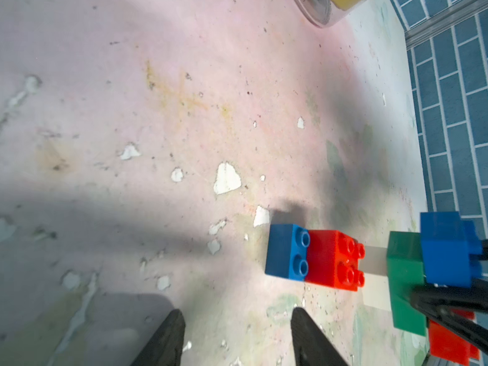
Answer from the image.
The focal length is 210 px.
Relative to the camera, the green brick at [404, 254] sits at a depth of 5 in.
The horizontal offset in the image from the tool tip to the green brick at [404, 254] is 4 in to the right.
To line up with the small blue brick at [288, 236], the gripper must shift right.
